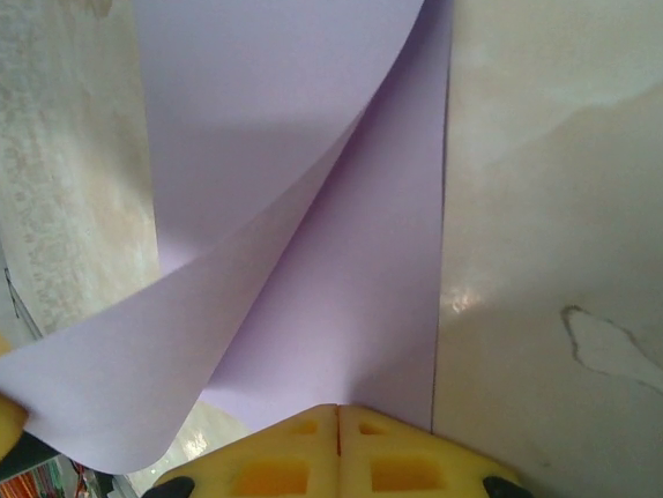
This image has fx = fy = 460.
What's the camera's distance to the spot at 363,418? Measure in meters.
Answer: 0.083
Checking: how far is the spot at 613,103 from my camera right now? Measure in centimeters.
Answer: 4.6
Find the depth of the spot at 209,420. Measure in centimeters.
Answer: 15.6
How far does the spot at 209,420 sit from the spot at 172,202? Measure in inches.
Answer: 3.0
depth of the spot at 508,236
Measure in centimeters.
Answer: 5.8
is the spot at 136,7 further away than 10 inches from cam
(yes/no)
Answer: No
